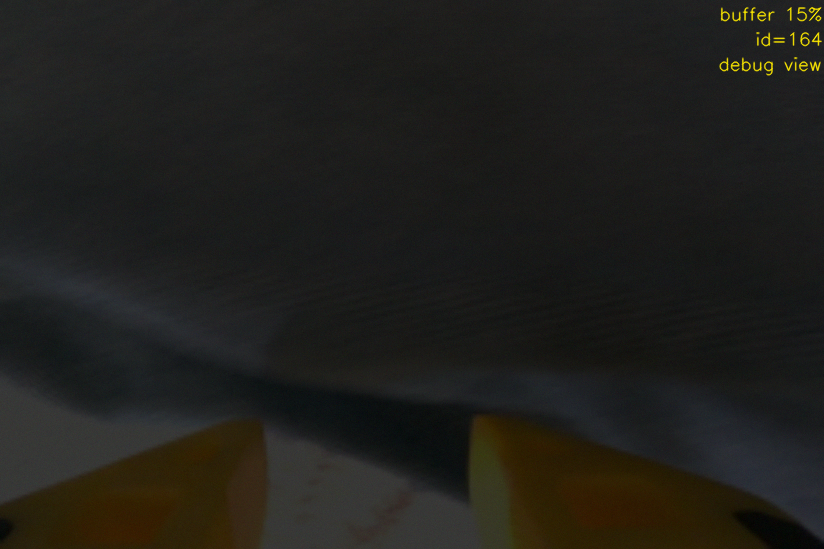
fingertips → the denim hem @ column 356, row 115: 6.5 cm
